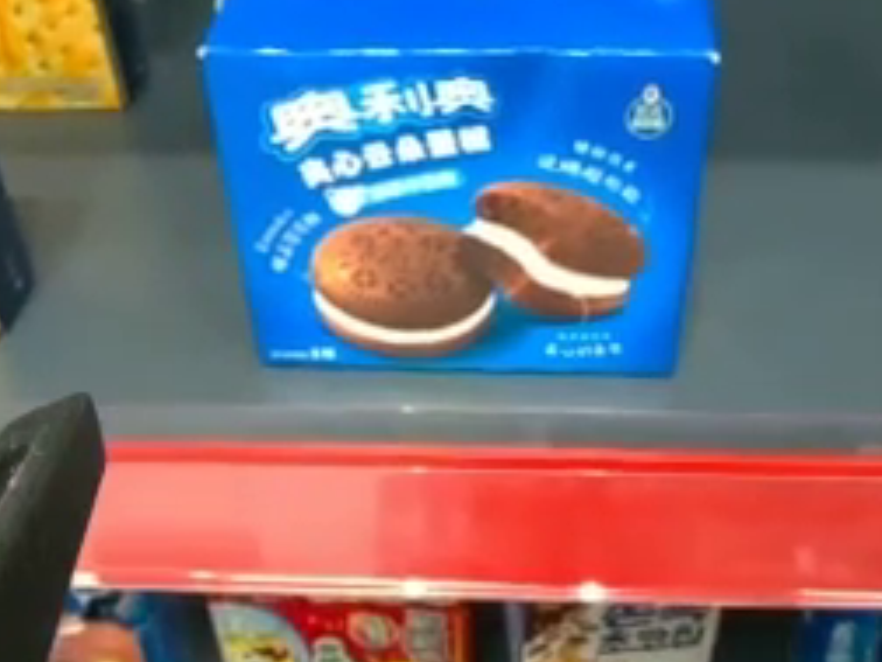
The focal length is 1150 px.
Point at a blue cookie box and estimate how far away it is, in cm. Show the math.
Location: (449, 54)
Opposite edges: (215, 134), (705, 134)
Span in the image = 705 − 215 = 490 px
Actual span ≈ 9.9 cm
Depth = focal length × actual span / span in the image = 1150 × 9.9 / 490 = 23.2 cm
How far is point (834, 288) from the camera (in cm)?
30.1
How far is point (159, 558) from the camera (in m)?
0.272
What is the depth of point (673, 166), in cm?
23.3
